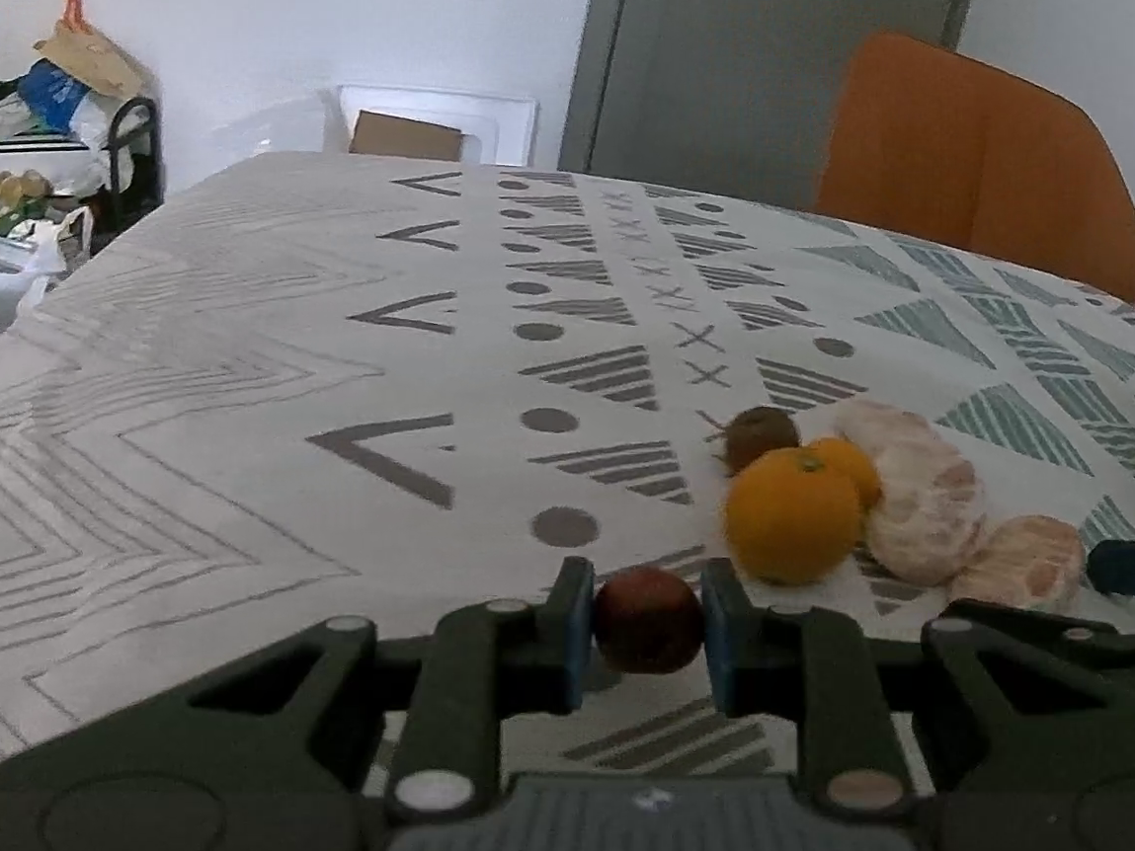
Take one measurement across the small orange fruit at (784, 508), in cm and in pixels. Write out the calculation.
True span ≈ 3.7 cm
Edges: (749, 465), (833, 568)
Span in pixels = √((833 − 749)² + (568 − 465)²) = 133 px
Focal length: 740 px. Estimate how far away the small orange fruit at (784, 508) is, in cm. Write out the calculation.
Depth = focal length × true span ÷ span in pixels = 740 × 3.7 ÷ 133 = 20.6 cm
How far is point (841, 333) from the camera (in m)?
0.34
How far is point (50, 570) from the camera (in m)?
0.14
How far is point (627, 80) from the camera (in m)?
1.54
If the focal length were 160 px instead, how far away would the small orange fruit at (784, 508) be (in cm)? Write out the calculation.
Depth = focal length × true span ÷ span in pixels = 160 × 3.7 ÷ 133 = 4.5 cm
